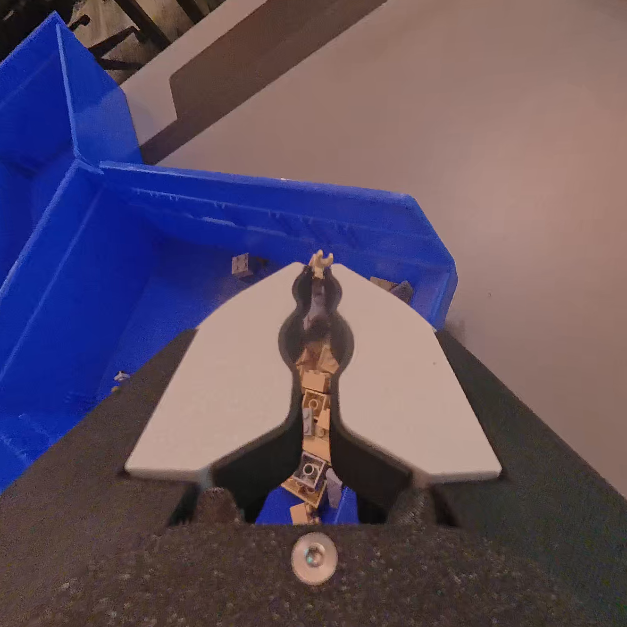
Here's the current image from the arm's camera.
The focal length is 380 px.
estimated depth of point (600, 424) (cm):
19.3
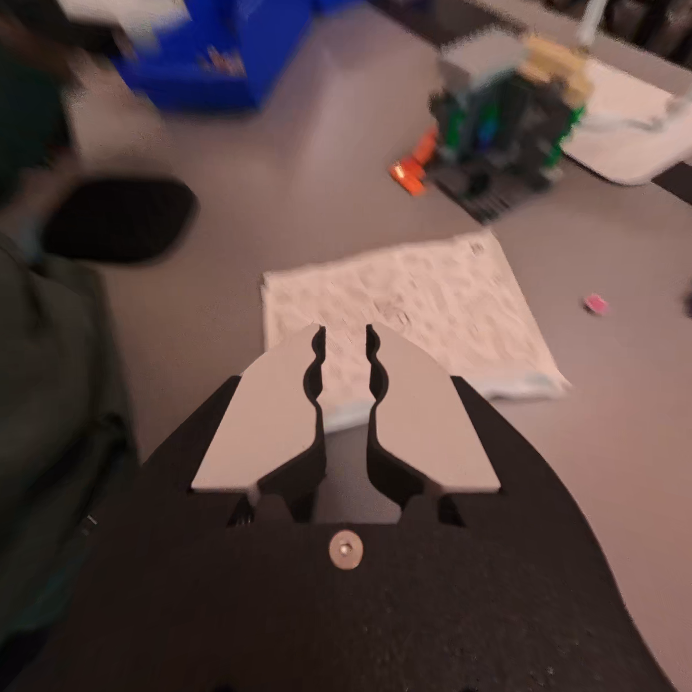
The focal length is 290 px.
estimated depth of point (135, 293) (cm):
31.1
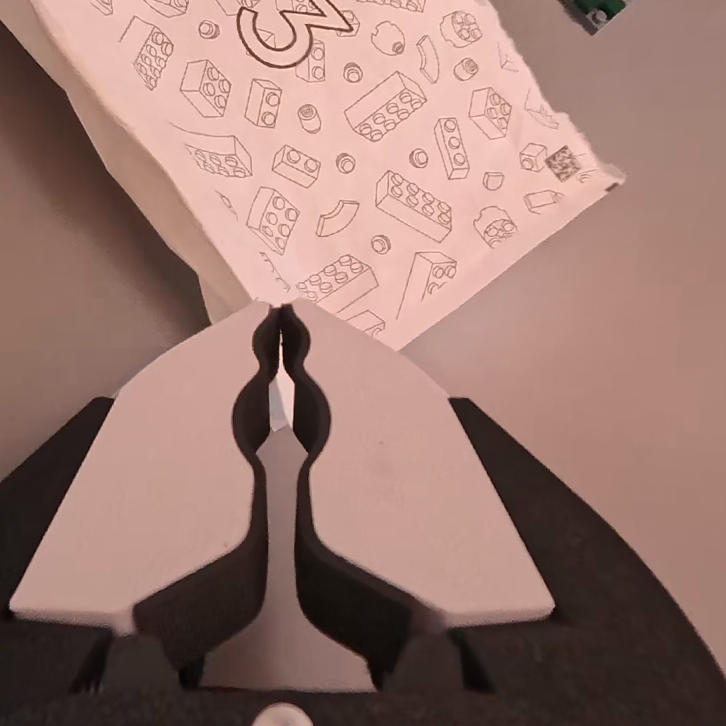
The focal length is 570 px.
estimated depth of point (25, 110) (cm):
17.4
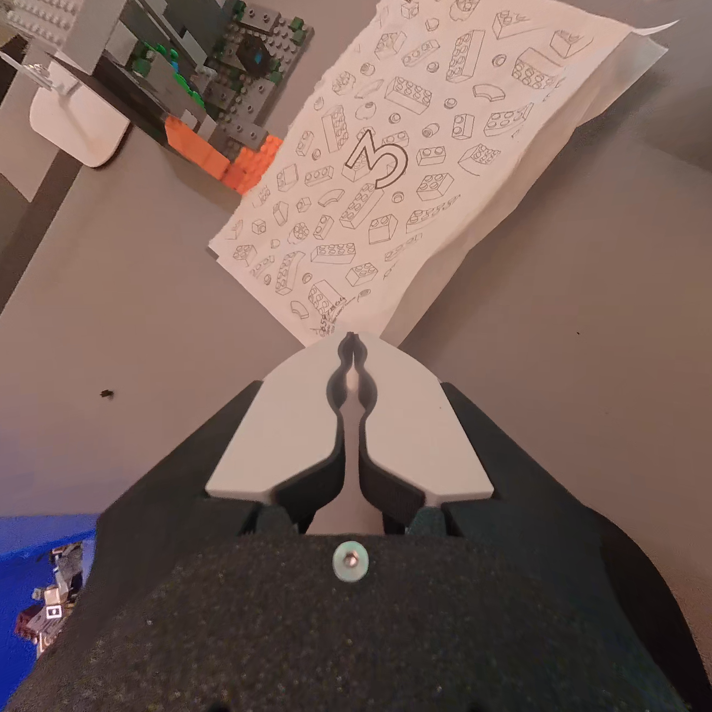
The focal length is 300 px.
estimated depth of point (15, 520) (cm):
25.2
